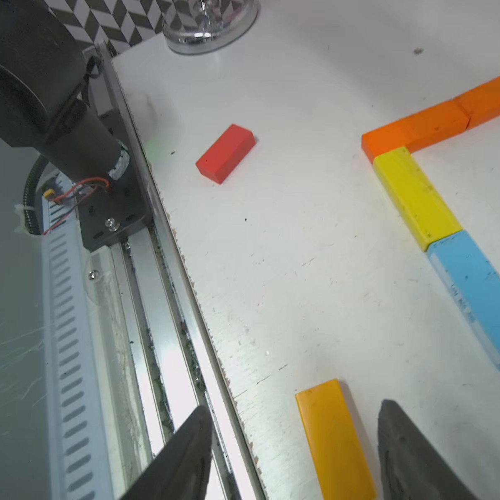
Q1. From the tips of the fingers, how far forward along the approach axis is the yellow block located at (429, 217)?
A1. approx. 142 millimetres

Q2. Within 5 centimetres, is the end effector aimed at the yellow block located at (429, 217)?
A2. no

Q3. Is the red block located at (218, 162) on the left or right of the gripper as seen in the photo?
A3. left

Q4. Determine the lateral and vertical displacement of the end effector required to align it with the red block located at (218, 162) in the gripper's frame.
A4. left: 62 millimetres and up: 43 millimetres

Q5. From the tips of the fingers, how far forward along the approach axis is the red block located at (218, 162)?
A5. approx. 229 millimetres

